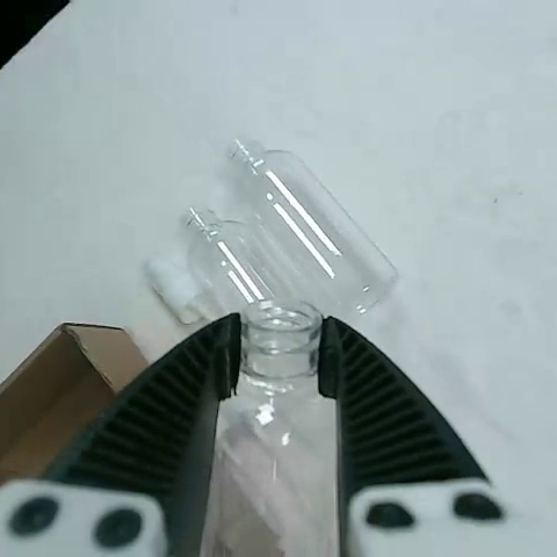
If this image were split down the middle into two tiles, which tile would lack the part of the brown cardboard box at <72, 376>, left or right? right
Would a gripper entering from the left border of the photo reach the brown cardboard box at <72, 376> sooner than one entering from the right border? yes
